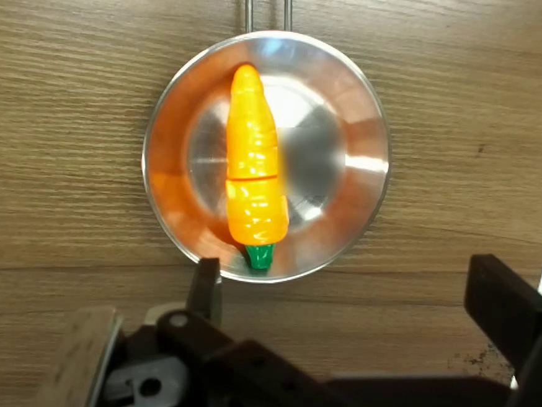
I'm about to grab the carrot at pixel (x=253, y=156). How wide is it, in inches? Just about 1.2 in.
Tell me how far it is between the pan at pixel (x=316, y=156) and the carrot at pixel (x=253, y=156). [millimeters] My estimate is 53 mm.
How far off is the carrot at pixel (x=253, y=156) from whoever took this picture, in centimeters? I'd estimate 24.2 cm.
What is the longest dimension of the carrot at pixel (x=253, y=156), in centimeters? I'd say 11.7 cm.
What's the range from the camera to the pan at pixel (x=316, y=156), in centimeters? That's 27.9 cm.
